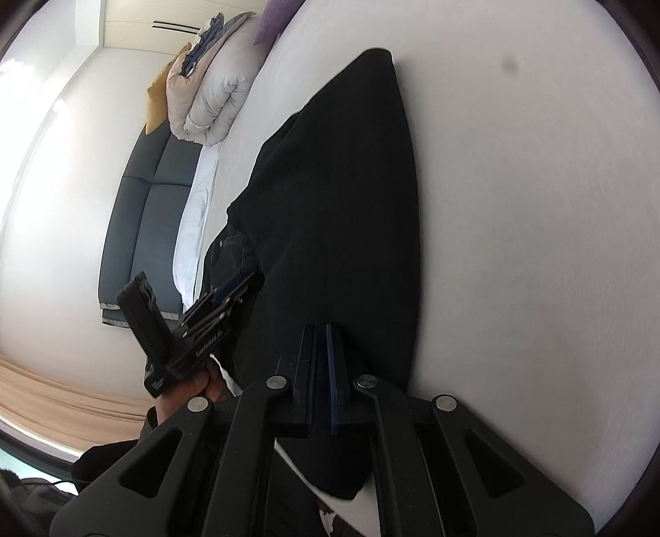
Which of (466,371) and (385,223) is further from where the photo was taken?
(385,223)

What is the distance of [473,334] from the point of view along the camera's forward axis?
0.084 meters

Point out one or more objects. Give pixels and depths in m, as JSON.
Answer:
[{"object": "jeans", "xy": [338, 207], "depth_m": 0.142}, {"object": "dark sofa", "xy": [140, 215], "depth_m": 1.308}]

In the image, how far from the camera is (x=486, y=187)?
87mm

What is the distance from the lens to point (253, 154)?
0.444 meters

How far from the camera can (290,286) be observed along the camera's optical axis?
164mm

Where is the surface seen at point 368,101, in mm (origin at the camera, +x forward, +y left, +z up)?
(133, -27, 102)

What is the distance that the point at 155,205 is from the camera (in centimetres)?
136.2

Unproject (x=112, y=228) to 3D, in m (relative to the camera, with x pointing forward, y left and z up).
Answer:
(1.209, 1.374, 0.246)

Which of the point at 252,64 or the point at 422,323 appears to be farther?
the point at 252,64

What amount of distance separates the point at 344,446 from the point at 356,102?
20.5 centimetres

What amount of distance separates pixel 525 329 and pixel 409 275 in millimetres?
57

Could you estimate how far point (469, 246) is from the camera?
0.092m

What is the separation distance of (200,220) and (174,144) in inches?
32.08

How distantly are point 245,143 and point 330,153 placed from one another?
501mm

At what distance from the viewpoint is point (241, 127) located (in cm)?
70.3

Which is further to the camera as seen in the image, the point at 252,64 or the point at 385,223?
the point at 252,64

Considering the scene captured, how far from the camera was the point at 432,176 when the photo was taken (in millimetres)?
111
